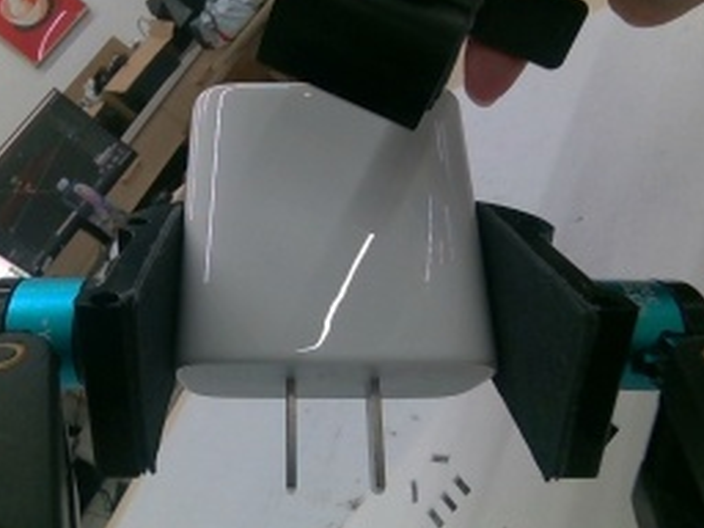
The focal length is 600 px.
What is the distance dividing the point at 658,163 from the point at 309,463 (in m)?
0.209

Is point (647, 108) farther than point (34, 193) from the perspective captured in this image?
No

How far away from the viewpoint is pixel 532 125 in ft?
1.139

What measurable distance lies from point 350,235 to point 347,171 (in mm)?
10

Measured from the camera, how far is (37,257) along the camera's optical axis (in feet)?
5.363

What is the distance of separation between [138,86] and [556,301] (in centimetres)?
262.4

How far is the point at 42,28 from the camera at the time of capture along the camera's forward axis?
259.6 cm

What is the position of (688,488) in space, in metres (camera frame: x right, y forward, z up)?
(0.036, 0.070, -0.024)

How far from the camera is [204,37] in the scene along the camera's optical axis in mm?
2394

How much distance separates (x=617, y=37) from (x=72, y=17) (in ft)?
9.700

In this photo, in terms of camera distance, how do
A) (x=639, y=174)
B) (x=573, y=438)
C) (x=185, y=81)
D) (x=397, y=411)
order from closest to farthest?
1. (x=573, y=438)
2. (x=639, y=174)
3. (x=397, y=411)
4. (x=185, y=81)

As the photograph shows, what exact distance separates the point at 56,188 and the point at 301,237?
1.833 meters

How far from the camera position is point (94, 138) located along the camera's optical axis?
175.3 centimetres

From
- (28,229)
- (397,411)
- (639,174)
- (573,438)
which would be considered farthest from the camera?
(28,229)

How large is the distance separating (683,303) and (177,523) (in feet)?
1.189

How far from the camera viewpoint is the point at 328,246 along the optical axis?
8.6 cm

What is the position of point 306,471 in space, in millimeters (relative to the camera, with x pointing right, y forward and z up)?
(-24, 303, -105)

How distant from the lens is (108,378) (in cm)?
6.8

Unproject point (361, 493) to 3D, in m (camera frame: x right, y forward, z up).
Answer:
(0.003, 0.265, -0.100)

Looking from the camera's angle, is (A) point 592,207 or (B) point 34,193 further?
(B) point 34,193

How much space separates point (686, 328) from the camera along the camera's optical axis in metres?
0.078

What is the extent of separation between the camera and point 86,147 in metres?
1.737
